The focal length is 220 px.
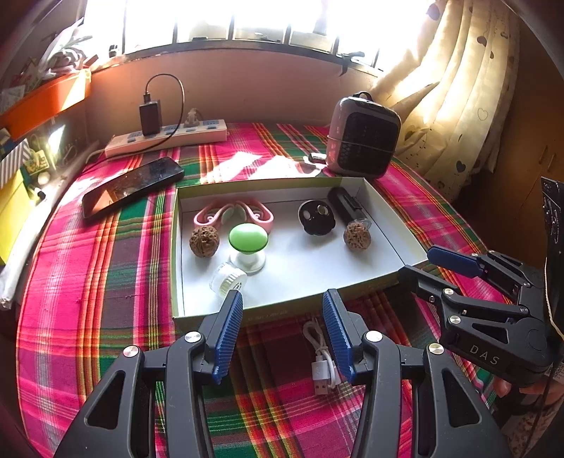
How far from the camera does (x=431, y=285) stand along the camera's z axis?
0.124m

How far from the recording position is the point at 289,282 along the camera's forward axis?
192 mm

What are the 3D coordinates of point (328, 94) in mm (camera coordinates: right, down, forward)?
(126, -398, 493)

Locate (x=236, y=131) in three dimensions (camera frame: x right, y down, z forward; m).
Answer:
(-0.100, -0.238, 0.429)

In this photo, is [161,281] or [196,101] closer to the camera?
[161,281]

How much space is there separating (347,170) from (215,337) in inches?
12.73

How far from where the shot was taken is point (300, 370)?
141 millimetres

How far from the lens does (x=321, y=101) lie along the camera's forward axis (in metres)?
0.505

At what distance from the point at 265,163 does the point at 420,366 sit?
33.0cm

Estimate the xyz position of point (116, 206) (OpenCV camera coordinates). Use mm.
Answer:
(-212, -42, 217)

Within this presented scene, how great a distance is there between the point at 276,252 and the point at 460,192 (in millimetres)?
1023

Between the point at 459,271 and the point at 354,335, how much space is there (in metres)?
0.142

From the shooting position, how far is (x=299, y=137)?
450 mm

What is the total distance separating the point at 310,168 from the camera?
34.0 centimetres

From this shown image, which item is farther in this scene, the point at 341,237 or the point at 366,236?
the point at 341,237

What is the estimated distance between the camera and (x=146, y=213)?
0.224 metres

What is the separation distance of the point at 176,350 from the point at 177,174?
262 millimetres

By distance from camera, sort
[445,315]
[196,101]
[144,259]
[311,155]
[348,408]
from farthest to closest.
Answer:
[196,101] > [311,155] > [144,259] > [348,408] > [445,315]

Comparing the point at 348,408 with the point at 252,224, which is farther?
the point at 252,224

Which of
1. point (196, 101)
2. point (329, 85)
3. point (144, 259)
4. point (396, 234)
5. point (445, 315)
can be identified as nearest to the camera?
point (445, 315)

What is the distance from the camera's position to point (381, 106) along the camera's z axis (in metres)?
0.266

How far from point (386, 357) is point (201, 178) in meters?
0.293

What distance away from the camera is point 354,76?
1.507 ft
